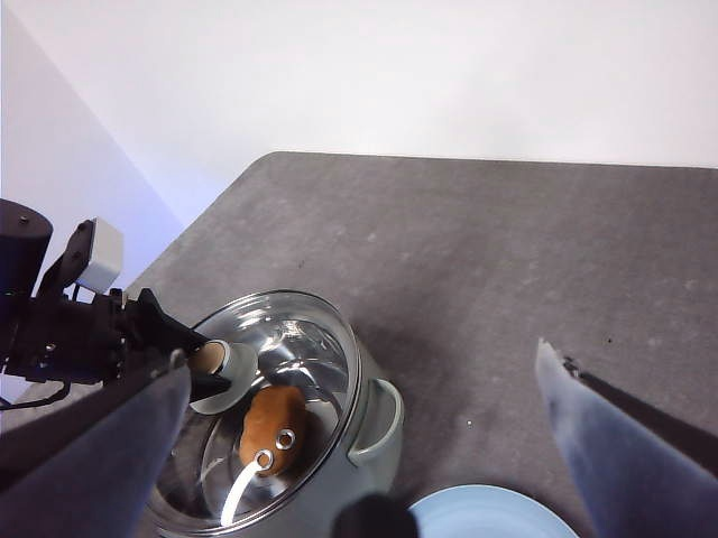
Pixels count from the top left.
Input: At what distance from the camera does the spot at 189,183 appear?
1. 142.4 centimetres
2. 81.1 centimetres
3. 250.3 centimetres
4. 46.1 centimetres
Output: 1
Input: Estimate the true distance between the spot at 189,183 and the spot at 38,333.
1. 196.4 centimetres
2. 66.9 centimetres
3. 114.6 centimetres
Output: 3
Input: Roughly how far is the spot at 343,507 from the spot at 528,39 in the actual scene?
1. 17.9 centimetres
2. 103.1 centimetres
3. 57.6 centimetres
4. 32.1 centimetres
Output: 3
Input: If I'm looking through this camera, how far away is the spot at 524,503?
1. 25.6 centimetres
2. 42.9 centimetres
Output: 2
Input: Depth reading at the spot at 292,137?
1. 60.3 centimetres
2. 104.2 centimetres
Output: 2
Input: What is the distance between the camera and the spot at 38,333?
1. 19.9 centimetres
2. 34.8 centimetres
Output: 2
